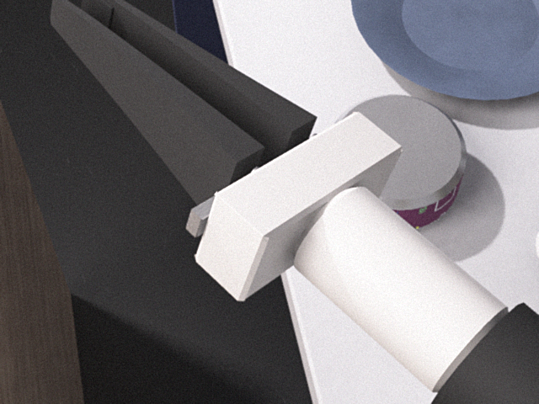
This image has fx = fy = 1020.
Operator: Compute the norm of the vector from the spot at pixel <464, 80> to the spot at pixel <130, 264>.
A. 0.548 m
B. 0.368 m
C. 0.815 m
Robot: C
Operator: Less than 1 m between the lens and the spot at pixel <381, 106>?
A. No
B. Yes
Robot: B
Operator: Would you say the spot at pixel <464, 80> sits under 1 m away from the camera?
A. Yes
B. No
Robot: A
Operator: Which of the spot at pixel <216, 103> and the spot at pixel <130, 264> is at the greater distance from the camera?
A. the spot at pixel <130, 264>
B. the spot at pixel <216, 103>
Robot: A
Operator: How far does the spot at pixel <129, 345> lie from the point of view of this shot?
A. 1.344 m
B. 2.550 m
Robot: A
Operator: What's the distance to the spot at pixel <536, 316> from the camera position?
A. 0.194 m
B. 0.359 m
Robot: B
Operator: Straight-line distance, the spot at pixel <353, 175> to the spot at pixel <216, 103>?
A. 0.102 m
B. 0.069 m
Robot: B
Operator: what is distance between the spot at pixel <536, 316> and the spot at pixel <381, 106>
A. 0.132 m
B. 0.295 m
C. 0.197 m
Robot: B
